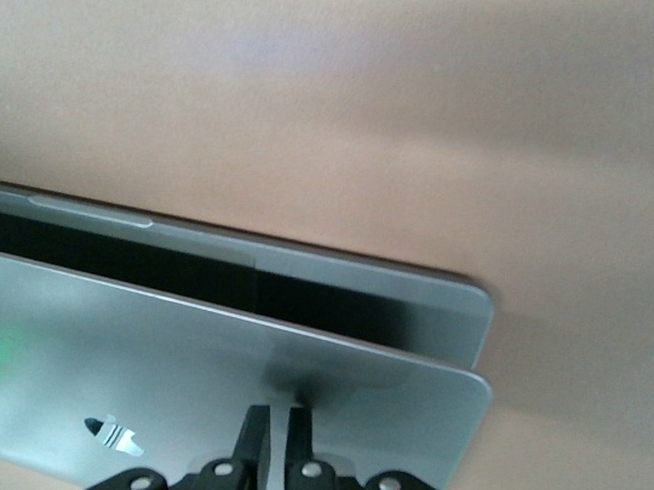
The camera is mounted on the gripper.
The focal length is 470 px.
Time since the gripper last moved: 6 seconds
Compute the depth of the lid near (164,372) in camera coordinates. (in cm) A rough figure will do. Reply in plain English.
Along the camera's viewing axis, the lid near (164,372) is 16 centimetres out.
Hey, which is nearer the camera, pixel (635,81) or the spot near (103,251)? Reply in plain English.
From the camera's viewpoint, the closer of pixel (635,81) and the spot near (103,251) is pixel (635,81).
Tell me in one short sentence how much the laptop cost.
The photo doesn't show what the laptop cost, so I can't tell.
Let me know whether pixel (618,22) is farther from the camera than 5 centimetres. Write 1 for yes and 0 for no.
1
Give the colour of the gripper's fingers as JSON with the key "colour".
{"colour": "black"}
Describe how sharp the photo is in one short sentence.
The photo is rather soft and a little blurry.
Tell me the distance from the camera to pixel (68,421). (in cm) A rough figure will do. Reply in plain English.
In camera coordinates, pixel (68,421) has a depth of 20 centimetres.
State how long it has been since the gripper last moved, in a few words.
6 seconds
